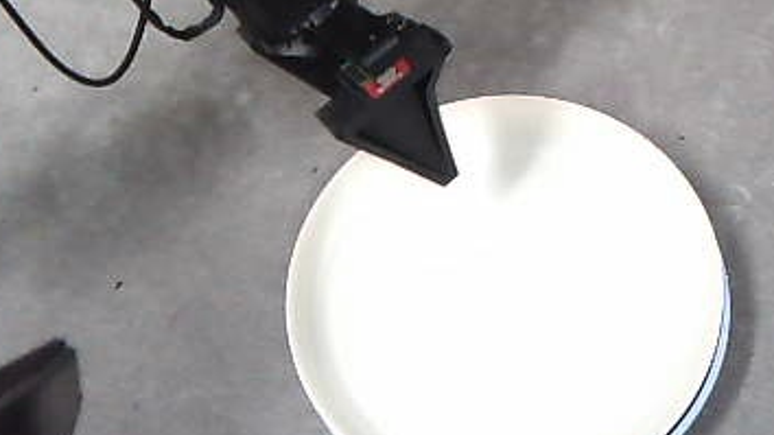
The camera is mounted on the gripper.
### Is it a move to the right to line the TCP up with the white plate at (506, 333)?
yes

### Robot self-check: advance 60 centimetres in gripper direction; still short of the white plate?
no

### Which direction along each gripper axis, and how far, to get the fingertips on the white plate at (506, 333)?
right 3.1 centimetres / down 18.7 centimetres / forward 29.9 centimetres

